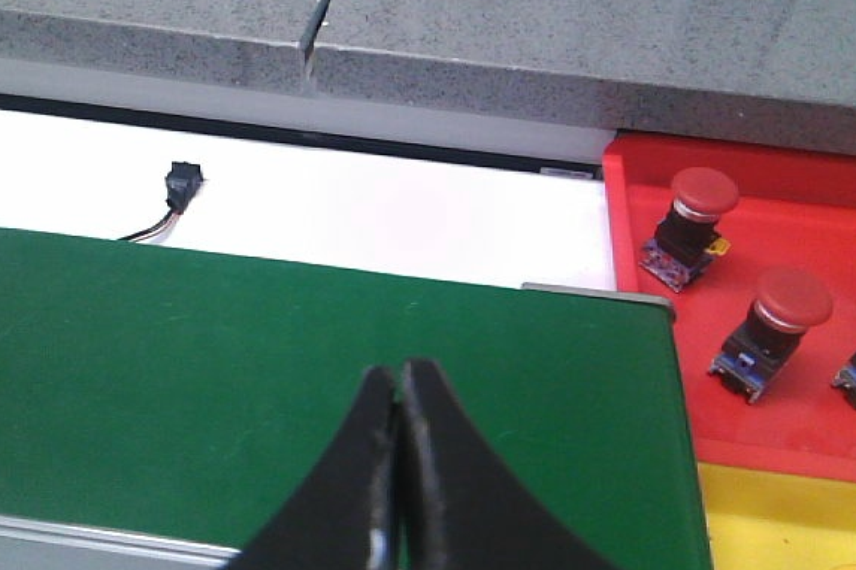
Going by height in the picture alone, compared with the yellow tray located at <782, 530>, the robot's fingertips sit higher.
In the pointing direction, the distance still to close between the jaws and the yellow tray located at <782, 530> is 19.4cm.
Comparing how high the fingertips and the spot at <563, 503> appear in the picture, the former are higher.
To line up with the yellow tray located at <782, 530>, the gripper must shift right.
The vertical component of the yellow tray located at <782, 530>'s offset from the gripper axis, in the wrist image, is 20.2cm down.
